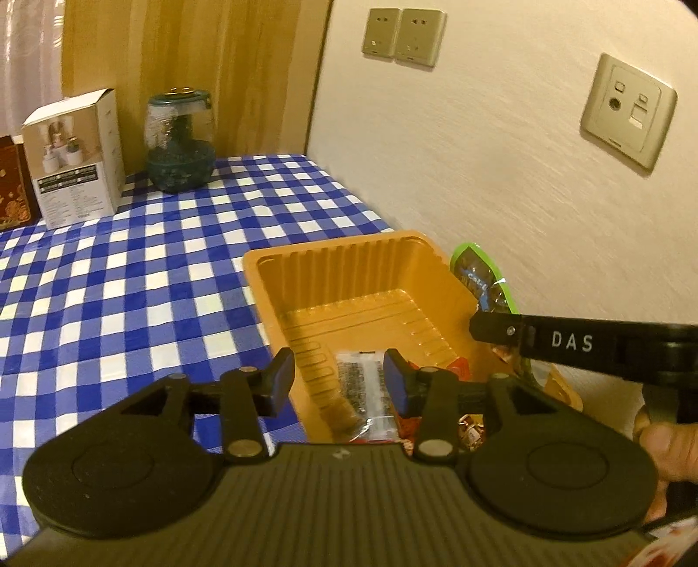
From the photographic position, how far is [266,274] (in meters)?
0.299

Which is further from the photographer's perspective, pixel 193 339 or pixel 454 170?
pixel 454 170

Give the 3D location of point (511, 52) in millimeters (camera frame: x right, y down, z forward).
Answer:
(187, -242, 255)

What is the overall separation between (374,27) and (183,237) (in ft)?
1.430

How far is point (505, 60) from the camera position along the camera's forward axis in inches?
10.41

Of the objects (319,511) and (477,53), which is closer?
(319,511)

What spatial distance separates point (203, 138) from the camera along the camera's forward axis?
1.503ft

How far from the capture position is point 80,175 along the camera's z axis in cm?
34.4

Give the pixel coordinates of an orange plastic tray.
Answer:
[278, 305]

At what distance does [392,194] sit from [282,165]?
0.253m

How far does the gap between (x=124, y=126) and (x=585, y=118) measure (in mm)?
667

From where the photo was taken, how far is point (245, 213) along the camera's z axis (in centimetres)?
46.3

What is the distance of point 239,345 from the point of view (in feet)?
0.947

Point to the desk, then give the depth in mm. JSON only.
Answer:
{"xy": [131, 279], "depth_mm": 324}

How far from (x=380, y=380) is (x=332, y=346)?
6.7 centimetres

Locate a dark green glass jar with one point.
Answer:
[180,144]

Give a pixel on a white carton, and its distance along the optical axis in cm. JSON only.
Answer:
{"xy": [75, 162], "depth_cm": 32.8}

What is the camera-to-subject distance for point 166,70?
42.5cm

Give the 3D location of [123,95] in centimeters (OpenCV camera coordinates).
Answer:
(-37.3, -31.2, 40.9)

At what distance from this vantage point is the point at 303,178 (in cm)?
58.5

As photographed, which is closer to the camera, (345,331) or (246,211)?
(345,331)
